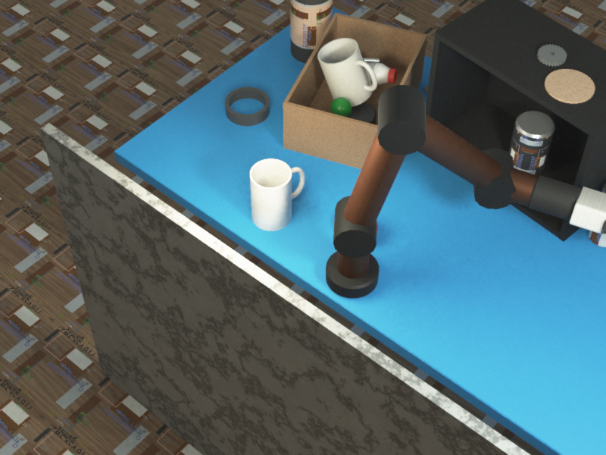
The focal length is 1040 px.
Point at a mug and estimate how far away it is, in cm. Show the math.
Position in the image: (273, 200)
Opposite edges: (277, 160), (277, 230)
Size in the image = 230 - 160 = 70 px
True size ≈ 13.0 cm
Depth = focal length * true size / size in the image = 1040 * 13.0 / 70 = 193.1 cm
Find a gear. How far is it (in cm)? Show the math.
Position in the image: (551, 54)
Opposite edges: (537, 52), (566, 58)
Size in the image = sqrt((566 - 537)^2 + (58 - 52)^2) = 30 px
True size ≈ 5.0 cm
Depth = focal length * true size / size in the image = 1040 * 5.0 / 30 = 173.3 cm
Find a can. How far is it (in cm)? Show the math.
Position in the image: (532, 141)
Opposite edges: (512, 137), (549, 146)
Size in the image = sqrt((549 - 512)^2 + (146 - 137)^2) = 38 px
True size ≈ 7.0 cm
Depth = focal length * true size / size in the image = 1040 * 7.0 / 38 = 191.6 cm
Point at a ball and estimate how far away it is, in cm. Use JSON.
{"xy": [341, 107], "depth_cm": 205.1}
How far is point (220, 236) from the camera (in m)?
2.779
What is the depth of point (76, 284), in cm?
266.9
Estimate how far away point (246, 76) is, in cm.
222.1
